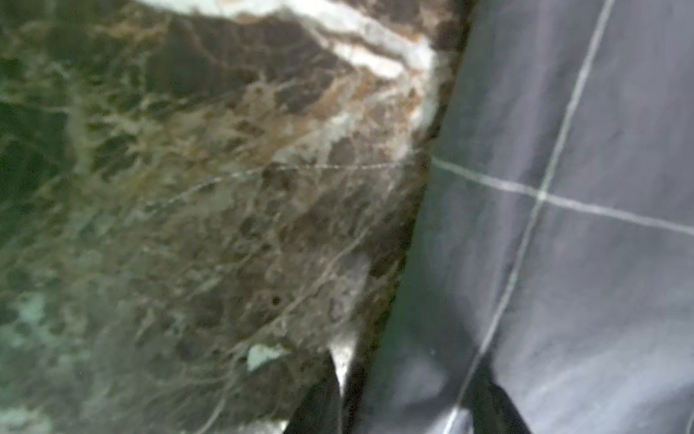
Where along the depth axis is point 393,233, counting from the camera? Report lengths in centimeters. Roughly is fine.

9 centimetres.

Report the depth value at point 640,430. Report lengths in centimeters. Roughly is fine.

11 centimetres.

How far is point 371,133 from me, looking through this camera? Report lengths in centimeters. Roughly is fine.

9 centimetres.

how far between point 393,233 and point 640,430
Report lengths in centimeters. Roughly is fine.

10 centimetres.

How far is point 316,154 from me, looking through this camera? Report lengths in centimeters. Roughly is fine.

9 centimetres.

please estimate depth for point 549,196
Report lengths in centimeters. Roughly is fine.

9 centimetres.

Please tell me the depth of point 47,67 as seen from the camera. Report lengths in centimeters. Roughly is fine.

8 centimetres.

